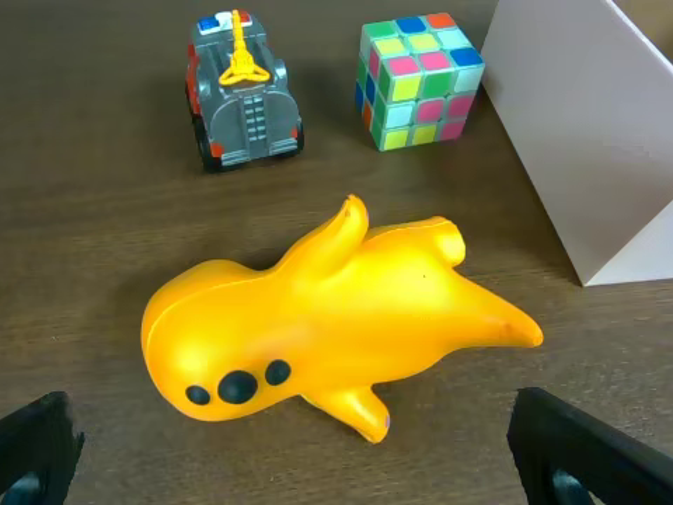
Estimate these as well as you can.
depth to the spot at 87,438:
0.193 meters.
distance camera to the spot at 310,117:
0.315 meters.
the spot at 227,375 camera range:
0.155 meters.
